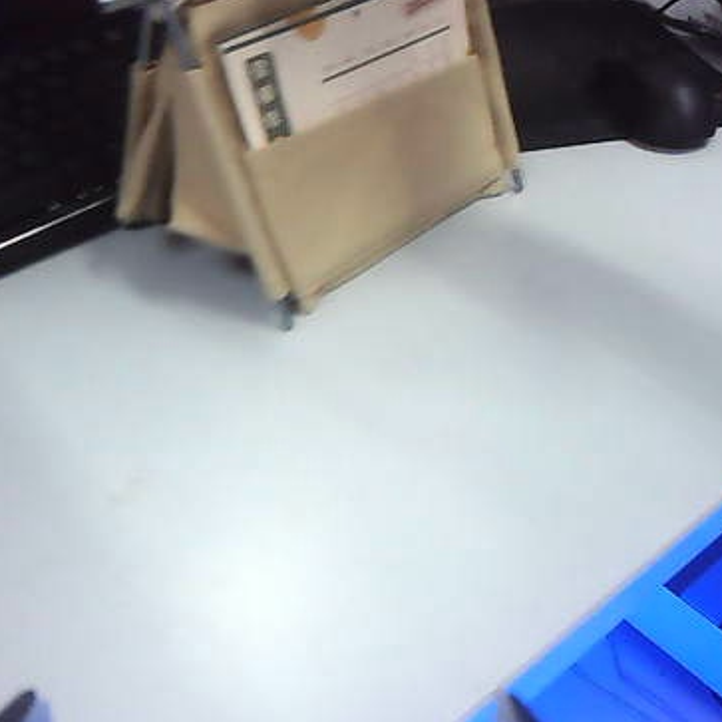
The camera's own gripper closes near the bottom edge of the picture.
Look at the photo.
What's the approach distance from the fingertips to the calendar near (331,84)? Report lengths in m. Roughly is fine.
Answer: 0.35 meters
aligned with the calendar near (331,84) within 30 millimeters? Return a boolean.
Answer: True
